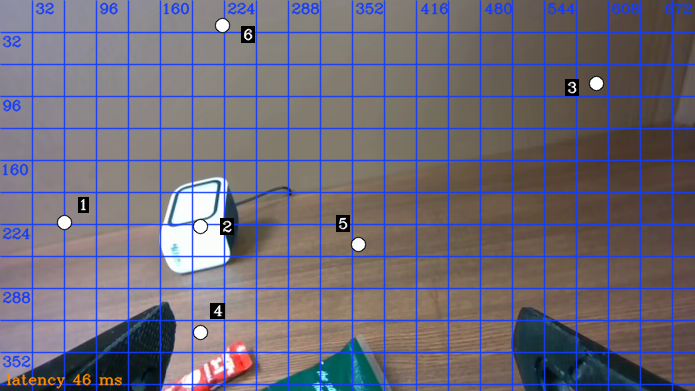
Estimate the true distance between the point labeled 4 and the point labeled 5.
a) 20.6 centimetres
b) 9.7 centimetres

a

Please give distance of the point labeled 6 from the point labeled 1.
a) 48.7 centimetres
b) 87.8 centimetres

a

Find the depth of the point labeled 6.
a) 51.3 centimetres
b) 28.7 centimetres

a

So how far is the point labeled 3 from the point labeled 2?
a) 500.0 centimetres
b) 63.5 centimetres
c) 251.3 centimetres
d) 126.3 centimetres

b

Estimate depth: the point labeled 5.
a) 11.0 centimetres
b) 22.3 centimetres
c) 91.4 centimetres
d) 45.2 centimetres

d

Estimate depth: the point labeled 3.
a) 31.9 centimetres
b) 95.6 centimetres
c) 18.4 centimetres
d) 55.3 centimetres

d

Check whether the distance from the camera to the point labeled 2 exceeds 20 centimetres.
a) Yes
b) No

a

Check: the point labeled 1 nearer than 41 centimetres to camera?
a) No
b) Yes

a

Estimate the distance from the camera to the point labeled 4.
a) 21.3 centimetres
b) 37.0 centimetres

b

